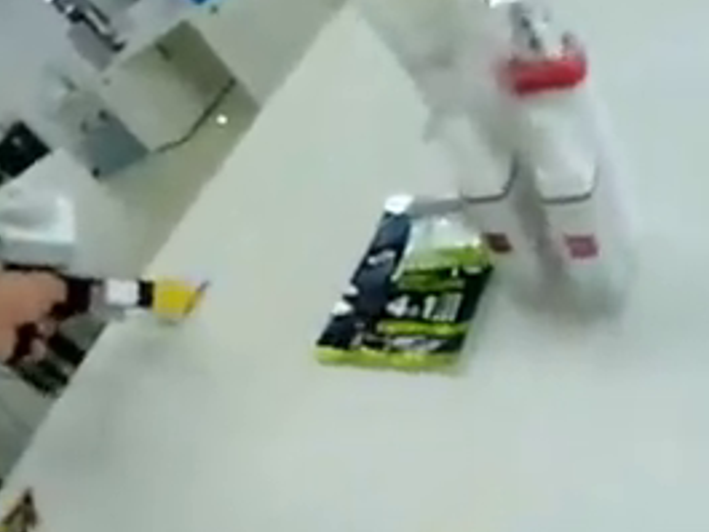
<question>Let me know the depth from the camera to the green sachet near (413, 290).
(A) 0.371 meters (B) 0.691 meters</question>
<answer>A</answer>
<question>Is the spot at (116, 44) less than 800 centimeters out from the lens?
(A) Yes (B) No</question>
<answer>A</answer>
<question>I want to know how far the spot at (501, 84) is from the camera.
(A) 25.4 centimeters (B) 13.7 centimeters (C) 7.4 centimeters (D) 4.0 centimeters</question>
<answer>A</answer>
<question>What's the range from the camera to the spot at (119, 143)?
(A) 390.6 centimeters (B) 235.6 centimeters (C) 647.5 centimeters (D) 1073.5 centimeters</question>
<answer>A</answer>
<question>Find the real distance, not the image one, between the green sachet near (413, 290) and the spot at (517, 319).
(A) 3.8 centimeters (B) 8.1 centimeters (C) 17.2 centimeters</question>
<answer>B</answer>
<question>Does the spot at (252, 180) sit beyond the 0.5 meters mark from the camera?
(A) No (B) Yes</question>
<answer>B</answer>
